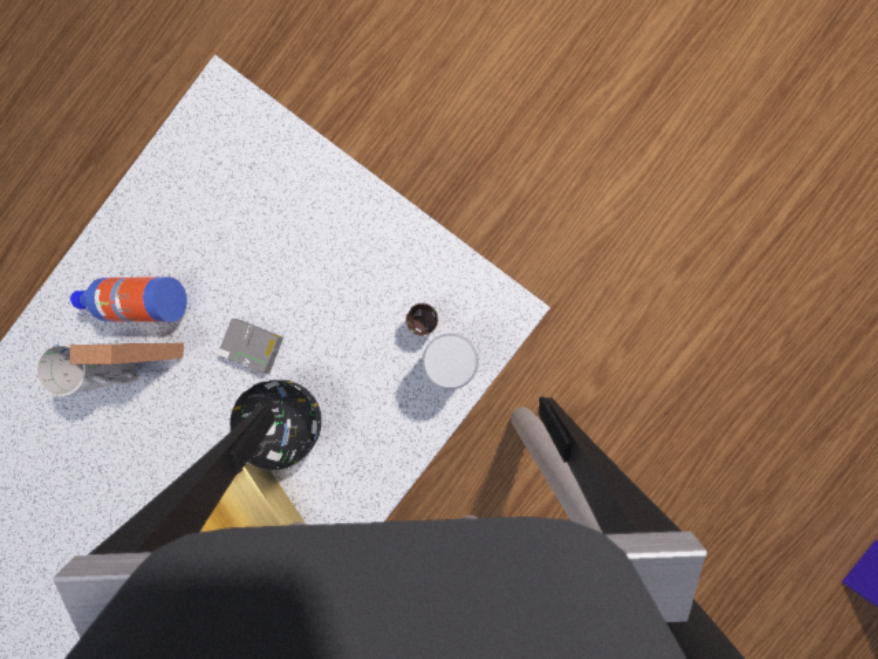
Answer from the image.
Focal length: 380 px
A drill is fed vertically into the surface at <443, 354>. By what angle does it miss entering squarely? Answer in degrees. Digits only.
0
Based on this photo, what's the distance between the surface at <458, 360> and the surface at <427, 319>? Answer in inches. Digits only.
5
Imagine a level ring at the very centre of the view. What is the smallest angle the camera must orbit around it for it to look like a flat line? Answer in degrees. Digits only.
87
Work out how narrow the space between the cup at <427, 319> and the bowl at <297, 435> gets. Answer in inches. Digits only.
7
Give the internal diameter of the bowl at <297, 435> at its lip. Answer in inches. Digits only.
5
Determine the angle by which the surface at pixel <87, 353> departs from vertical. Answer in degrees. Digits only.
90
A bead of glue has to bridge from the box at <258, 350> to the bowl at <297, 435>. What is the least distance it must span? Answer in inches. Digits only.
1
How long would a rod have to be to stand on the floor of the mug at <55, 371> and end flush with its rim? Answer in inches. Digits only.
3
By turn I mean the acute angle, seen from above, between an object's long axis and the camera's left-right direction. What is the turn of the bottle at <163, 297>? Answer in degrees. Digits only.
0
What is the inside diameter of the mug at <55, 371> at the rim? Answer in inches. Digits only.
3
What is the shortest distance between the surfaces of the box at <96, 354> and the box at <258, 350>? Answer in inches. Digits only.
3
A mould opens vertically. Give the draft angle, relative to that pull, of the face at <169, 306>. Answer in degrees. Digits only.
0
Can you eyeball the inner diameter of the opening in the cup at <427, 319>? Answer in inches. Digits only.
2
